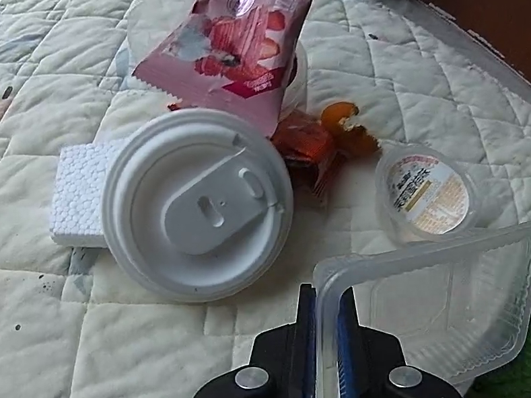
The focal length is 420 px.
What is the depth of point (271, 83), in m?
0.209
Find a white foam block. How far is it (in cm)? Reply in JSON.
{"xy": [83, 166], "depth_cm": 19.6}
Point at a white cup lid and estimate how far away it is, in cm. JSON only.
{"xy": [195, 206], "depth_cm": 17.7}
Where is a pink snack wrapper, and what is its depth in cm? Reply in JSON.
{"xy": [229, 57], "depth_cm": 21.3}
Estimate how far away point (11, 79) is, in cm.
24.0
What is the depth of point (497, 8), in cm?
43.8
